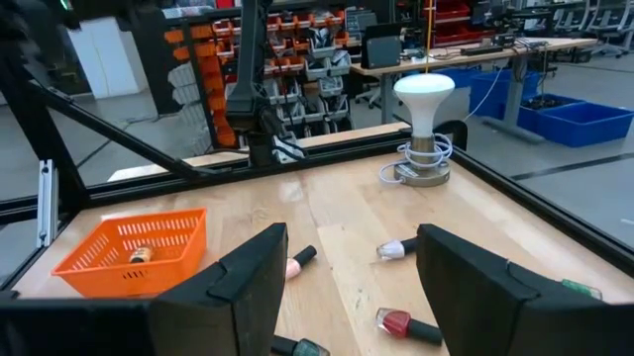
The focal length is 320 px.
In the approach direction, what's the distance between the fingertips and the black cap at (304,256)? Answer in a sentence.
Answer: Along the tool axis, the black cap at (304,256) sits beyond the tool tip by 0.244 m.
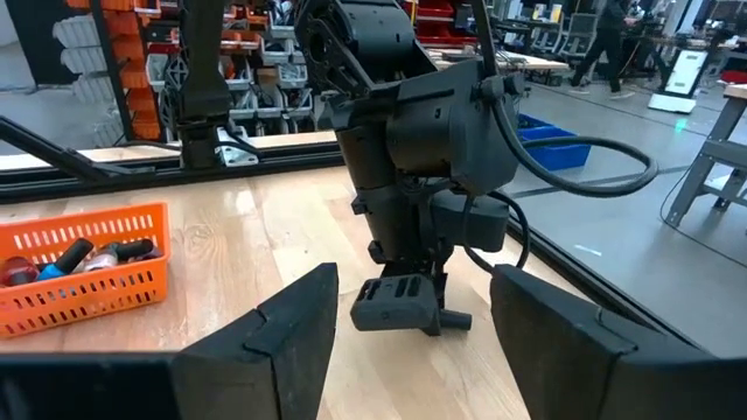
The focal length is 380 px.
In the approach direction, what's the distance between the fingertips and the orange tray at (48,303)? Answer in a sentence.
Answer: Along the tool axis, the orange tray at (48,303) sits beyond the tool tip by 0.162 m.
